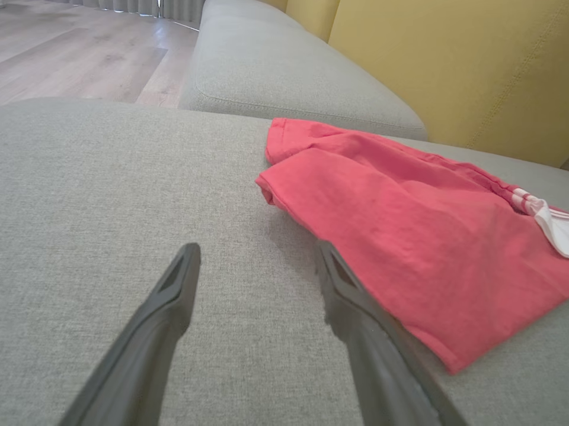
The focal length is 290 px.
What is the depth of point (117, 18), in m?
2.63
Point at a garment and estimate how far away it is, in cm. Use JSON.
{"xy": [449, 255], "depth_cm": 16.8}
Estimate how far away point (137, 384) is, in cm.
6.0
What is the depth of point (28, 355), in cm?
13.6
